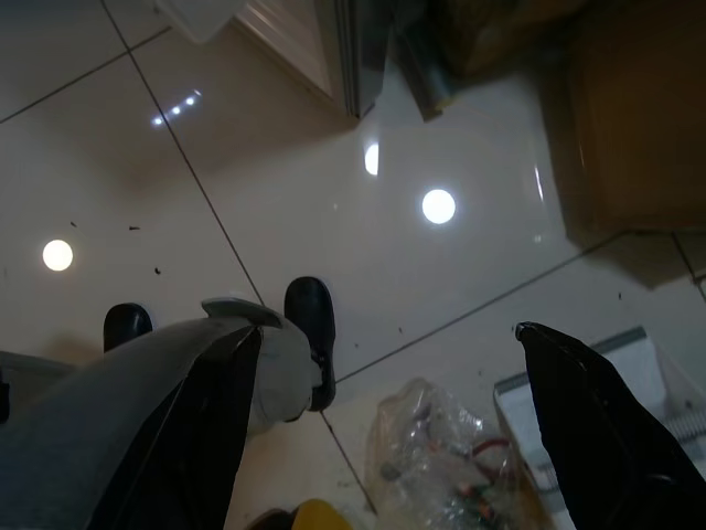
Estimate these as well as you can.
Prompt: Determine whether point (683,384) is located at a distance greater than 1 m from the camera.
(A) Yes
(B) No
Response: B

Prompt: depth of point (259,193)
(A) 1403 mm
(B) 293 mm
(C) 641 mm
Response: C

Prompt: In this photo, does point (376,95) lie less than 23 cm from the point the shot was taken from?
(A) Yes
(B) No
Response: B

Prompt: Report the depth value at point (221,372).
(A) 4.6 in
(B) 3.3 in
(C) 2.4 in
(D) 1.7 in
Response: B

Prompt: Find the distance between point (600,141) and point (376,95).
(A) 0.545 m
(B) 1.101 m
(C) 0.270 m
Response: C

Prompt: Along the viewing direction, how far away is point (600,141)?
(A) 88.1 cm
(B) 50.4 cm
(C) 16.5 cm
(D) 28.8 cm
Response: B

